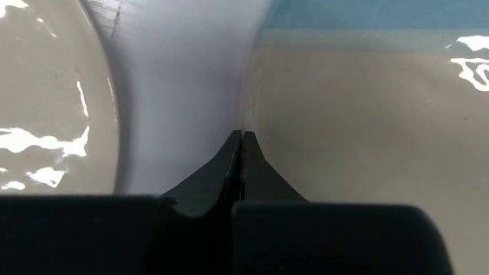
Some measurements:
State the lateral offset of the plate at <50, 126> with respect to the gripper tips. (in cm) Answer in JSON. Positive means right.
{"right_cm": -7.2}
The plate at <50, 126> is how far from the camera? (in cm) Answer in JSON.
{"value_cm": 12.7}
